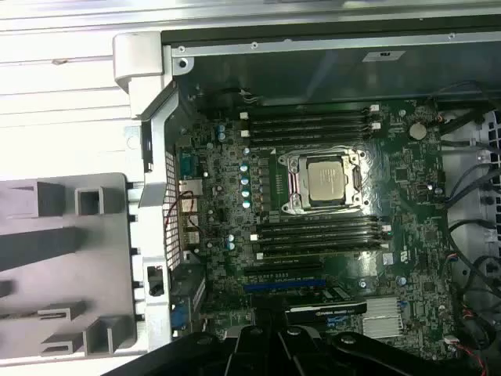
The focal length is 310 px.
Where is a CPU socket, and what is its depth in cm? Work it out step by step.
Position in the image: (324, 178)
Endpoints: (288, 183), (361, 178)
Apparent size = sqrt((361 - 288)**2 + (183 - 178)**2) = 73 px
Actual size ~ 8.4 cm
Distance from the camera = focal length * actual size / apparent size = 310 * 8.4 / 73 = 35.7 cm
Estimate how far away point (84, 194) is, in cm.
33.4
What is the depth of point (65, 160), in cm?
37.3
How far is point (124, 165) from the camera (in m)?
0.37
